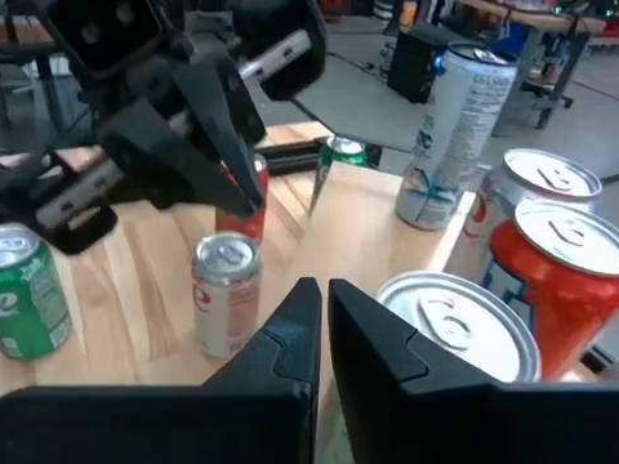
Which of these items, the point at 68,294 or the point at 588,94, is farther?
the point at 588,94

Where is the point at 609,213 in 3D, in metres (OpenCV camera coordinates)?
(1.756, -0.111, 2.506)

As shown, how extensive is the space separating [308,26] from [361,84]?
3.803 metres

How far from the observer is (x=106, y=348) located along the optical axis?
1.356 feet

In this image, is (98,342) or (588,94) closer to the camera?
(98,342)

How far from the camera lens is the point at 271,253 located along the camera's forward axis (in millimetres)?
561

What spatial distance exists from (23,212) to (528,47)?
3602 millimetres

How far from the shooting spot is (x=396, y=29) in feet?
16.670

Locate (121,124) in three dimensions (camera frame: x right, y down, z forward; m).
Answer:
(-0.084, -0.048, 0.184)

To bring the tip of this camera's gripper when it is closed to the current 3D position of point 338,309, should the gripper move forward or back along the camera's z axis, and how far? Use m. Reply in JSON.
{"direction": "back", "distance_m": 0.018}

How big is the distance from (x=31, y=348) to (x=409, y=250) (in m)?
0.356

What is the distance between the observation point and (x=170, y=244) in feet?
1.798

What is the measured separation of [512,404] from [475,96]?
0.324 m

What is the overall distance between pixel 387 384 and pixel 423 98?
12.332ft

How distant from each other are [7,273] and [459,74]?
38.5 centimetres

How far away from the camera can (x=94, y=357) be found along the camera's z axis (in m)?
0.404

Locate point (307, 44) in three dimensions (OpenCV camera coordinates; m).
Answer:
(-0.001, -0.104, 0.230)

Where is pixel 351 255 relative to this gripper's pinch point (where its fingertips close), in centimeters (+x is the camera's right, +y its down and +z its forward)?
(2.9, 0.3, 24.6)

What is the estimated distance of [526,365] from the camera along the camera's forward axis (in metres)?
0.130

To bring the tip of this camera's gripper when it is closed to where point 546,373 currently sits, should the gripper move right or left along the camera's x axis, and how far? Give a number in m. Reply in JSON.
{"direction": "right", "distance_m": 0.111}

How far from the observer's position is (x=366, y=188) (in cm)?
44.6

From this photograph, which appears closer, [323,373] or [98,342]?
[323,373]

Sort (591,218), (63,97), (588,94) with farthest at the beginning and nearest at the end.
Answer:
1. (588,94)
2. (63,97)
3. (591,218)

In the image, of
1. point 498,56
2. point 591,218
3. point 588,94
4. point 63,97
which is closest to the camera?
point 591,218

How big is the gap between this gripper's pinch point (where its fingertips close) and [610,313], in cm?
15.0

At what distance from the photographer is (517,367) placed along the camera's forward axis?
130mm

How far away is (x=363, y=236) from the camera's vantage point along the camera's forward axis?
1.241ft
